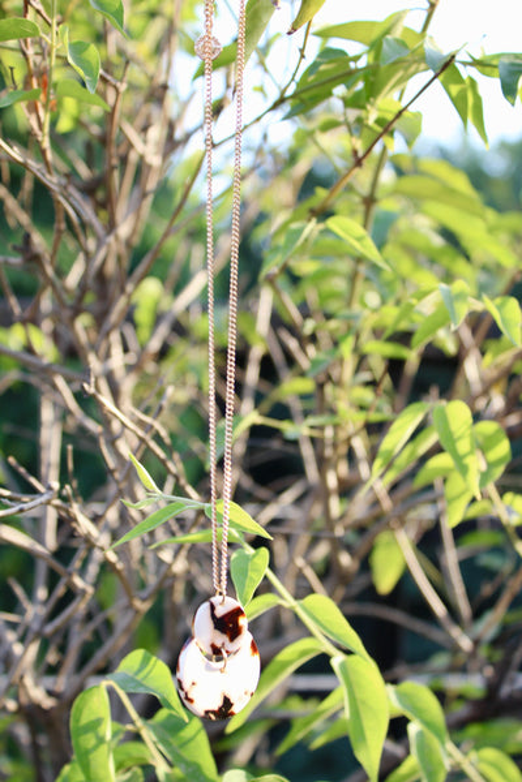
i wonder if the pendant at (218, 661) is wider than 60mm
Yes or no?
No.
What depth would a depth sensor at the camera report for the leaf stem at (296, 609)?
430mm.
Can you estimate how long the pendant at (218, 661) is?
47mm.
